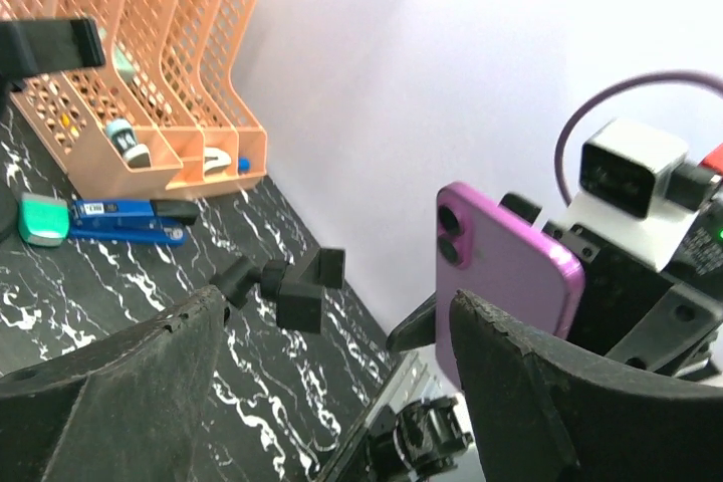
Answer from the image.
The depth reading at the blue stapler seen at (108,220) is 49.2 cm.
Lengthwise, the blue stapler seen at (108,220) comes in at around 13.7 cm.
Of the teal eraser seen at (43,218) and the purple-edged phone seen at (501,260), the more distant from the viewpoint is the teal eraser.
